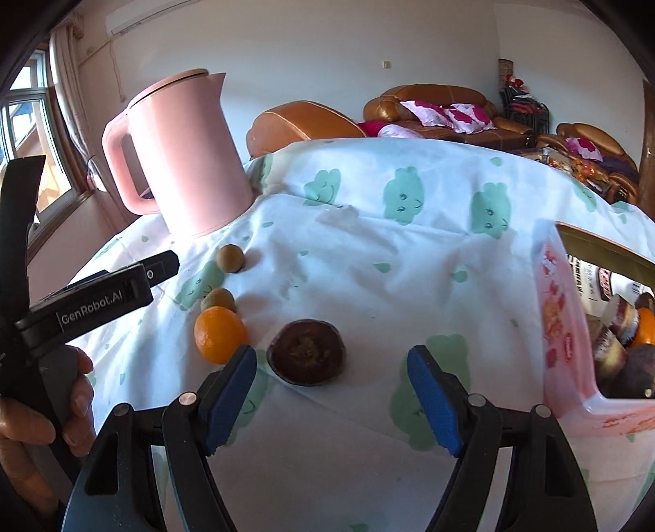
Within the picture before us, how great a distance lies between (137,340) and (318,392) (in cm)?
17.4

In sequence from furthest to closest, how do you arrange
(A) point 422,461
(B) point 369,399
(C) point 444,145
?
1. (C) point 444,145
2. (B) point 369,399
3. (A) point 422,461

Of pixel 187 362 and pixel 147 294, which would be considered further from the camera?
pixel 187 362

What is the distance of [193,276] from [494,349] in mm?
261

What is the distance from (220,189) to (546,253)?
35.2 cm

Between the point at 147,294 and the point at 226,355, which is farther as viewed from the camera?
the point at 226,355

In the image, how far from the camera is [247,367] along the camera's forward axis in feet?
0.334

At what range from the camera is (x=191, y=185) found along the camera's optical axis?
25.8 centimetres

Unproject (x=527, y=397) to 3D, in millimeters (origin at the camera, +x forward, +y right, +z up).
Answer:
(100, 114, -67)

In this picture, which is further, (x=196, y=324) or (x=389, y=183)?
(x=389, y=183)

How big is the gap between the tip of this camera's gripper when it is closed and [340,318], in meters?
0.040

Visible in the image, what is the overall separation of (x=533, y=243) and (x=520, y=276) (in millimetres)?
49

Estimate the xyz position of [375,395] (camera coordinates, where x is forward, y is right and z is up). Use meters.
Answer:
(0.125, 0.024, -0.061)

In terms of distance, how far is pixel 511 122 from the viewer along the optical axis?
2106mm

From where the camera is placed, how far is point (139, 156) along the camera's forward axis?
0.227 metres

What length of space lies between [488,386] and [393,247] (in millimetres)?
138

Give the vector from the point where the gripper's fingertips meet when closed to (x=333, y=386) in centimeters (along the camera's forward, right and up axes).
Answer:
(0.4, 0.1, -2.2)

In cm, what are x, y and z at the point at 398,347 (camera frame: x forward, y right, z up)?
(14.4, 4.1, -3.9)

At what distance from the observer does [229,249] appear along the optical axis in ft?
0.703

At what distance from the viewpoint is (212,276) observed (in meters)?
0.217

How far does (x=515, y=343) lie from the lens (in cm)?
12.5

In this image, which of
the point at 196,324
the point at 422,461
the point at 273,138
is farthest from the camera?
the point at 273,138

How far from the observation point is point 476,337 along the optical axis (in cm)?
13.5

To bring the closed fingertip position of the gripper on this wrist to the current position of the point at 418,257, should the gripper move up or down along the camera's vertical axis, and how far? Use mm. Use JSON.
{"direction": "up", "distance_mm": 56}

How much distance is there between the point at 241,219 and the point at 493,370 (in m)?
0.303

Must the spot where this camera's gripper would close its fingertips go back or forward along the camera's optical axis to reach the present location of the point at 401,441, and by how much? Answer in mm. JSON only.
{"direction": "back", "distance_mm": 25}

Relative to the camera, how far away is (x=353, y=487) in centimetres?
9.0
